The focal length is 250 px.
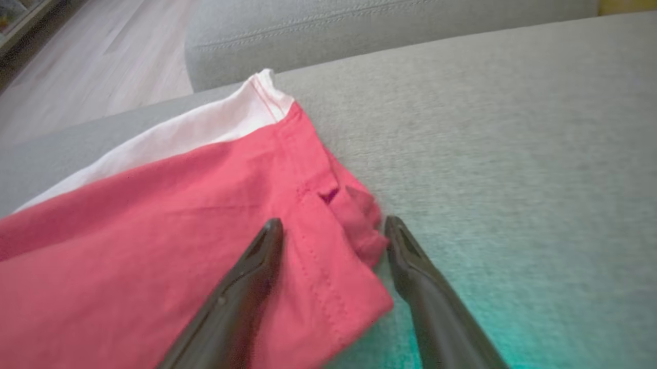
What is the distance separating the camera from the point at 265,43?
1.090 feet

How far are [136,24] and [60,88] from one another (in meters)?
0.519

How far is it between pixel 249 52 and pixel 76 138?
22.5cm

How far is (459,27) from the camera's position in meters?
0.303

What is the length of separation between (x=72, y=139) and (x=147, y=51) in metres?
1.266

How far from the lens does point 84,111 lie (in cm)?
102.3

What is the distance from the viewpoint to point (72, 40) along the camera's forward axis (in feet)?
4.856

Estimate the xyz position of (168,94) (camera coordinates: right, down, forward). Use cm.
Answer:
(-58.4, -40.5, 90.6)

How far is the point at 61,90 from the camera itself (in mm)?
1189

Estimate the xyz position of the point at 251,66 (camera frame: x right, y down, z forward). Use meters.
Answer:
(-0.107, -0.191, 0.346)

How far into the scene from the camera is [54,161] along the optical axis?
0.680 feet

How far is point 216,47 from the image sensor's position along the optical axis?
341mm

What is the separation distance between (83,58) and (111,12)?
1.716 feet

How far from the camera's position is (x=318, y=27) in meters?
0.318

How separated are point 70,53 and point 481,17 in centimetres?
214.9

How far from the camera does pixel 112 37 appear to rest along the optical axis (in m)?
1.333

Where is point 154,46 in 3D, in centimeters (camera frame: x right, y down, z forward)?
(-80.5, -73.6, 113.3)
